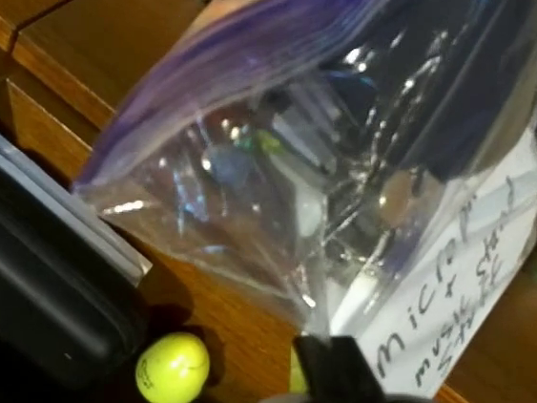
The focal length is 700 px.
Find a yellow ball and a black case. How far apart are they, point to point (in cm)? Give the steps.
Yellow ball: pixel (173, 369), depth ≈ 36.4 cm
Black case: pixel (29, 275), depth ≈ 31.6 cm
Offset across the image ≈ 7.8 cm
Depth offset = 36.4 - 31.6 = 4.8 cm
Total distance = √(offset across the image² + depth offset²) = √(7.8² + 4.8²) = 9.2 cm
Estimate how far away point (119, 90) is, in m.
0.34
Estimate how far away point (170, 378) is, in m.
0.37
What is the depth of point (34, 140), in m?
0.35
